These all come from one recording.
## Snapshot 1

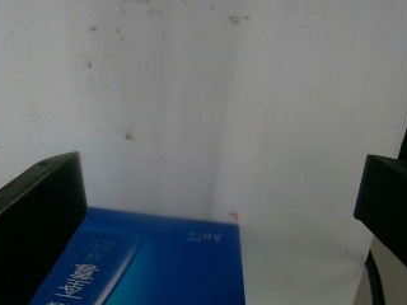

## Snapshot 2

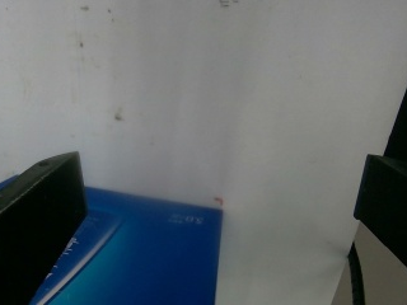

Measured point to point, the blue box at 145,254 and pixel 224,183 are 11 centimeters apart.
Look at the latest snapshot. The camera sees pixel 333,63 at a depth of 24 centimeters.
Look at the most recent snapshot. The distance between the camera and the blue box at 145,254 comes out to 22 centimeters.
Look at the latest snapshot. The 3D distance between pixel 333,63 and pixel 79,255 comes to 26 centimeters.
